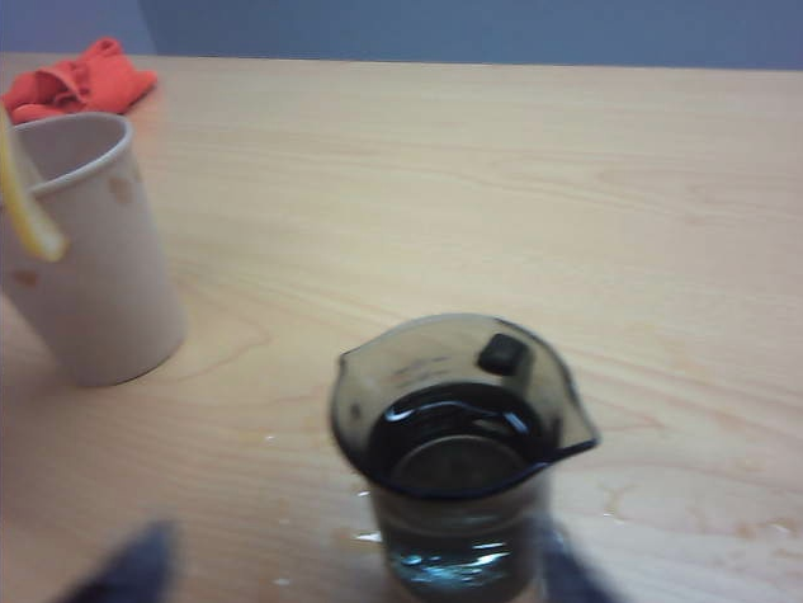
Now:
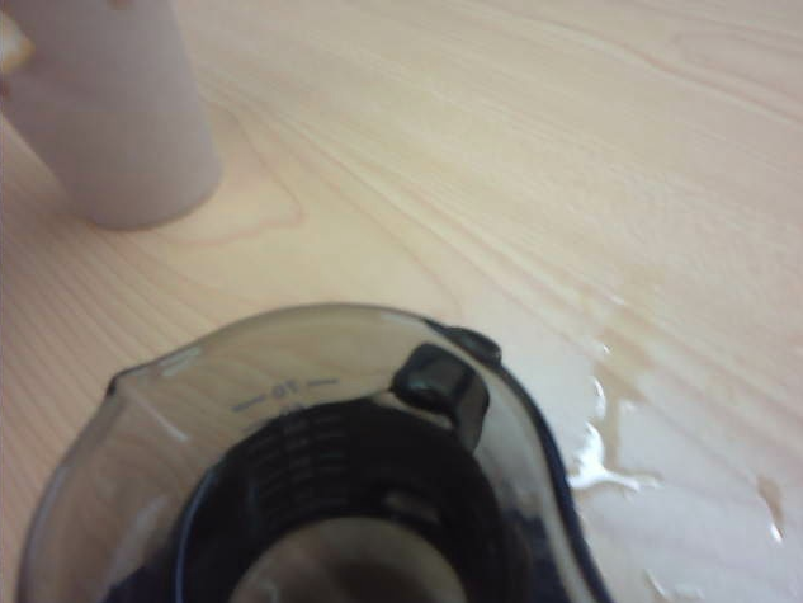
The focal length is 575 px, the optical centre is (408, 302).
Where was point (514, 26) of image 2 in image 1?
[377, 176]
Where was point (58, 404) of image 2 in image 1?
[117, 523]
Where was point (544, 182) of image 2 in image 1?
[441, 271]
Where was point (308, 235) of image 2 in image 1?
[280, 347]
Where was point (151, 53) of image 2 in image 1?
[142, 235]
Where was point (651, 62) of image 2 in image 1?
[482, 183]
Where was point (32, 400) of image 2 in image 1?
[90, 528]
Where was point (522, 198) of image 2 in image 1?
[429, 285]
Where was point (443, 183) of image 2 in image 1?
[369, 288]
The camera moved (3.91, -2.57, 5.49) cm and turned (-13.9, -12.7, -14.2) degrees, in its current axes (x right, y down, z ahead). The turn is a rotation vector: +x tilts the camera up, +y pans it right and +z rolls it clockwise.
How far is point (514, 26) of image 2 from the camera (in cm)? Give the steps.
Match in image 1: (377, 176)
Lens distortion: small
With the camera's turn undone = (377, 176) rotated by (13.9, 12.7, 14.2) degrees = (562, 27)
Parallax in x = 562 - 514 = 48 px
Pixels from centre = 562 - 408 = 154 px
Depth = (focal length * move right - pixels from centre * move ahead) / parallax = (575 * 3.91 - 154 * 5.49) / 48 = (2248.25 - 845.46) / 48 = 1402.79 / 48 = 29.2 cm
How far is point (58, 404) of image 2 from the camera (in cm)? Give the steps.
Match in image 1: (117, 523)
Lens distortion: small
With the camera's turn undone = (117, 523) rotated by (13.9, 12.7, 14.2) degrees = (249, 311)
Parallax in x = 249 - 58 = 191 px
Pixels from centre = 249 - 408 = -159 px
Depth = (focal length * move right - pixels from centre * move ahead) / parallax = (575 * 3.91 - (-159) * 5.49) / 191 = (2248.25 - (-872.91)) / 191 = 3121.16 / 191 = 16.3 cm
